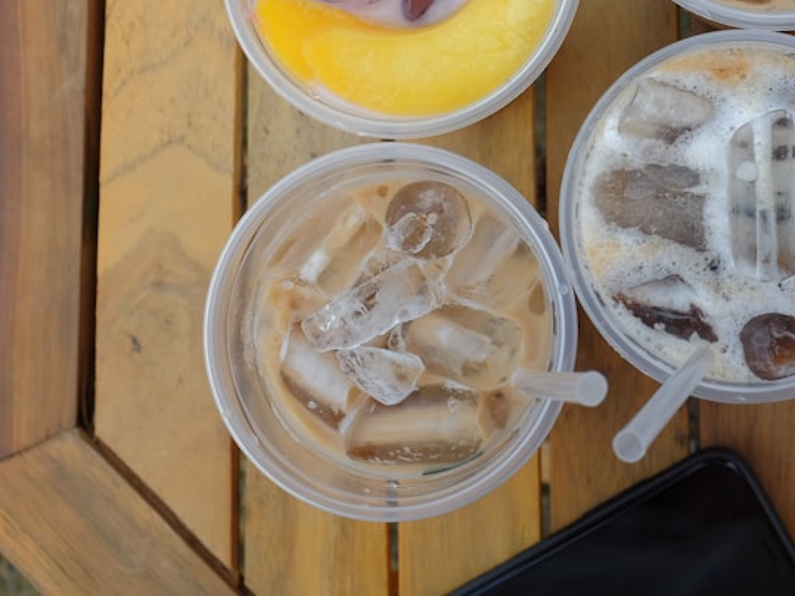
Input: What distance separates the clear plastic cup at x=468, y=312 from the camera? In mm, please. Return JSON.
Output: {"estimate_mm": 481}
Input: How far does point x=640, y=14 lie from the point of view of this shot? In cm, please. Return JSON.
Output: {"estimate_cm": 51.8}
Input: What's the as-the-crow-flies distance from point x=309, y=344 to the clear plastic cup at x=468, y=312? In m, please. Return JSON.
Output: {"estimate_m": 0.046}
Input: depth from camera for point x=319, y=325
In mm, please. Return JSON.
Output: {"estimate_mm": 479}
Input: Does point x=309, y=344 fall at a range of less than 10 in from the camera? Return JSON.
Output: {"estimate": false}
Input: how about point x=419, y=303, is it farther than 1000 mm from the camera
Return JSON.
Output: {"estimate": false}
